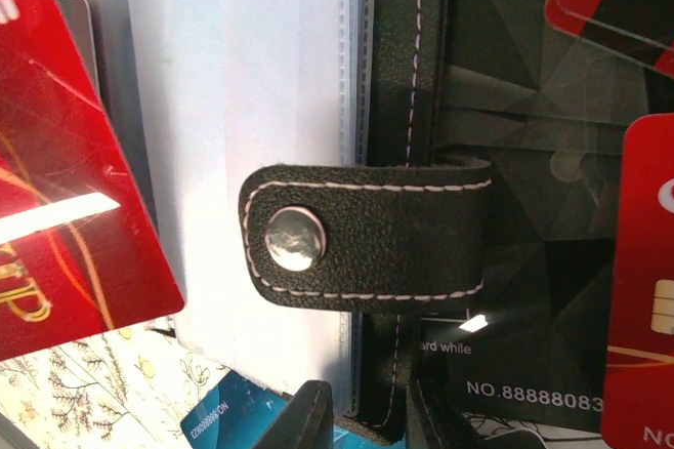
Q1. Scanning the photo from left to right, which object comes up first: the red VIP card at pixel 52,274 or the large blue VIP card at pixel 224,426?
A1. the red VIP card

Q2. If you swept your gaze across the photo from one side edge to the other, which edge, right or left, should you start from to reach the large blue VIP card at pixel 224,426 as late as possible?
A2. right

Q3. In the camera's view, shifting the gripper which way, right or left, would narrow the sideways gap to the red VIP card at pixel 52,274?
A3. left

